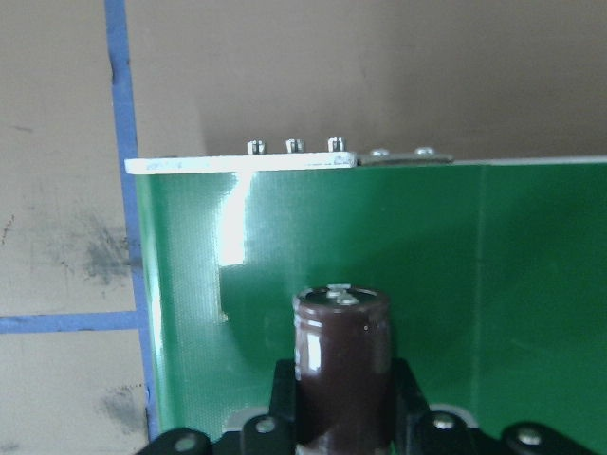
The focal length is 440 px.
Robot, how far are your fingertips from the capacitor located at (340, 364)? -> 0.035 meters
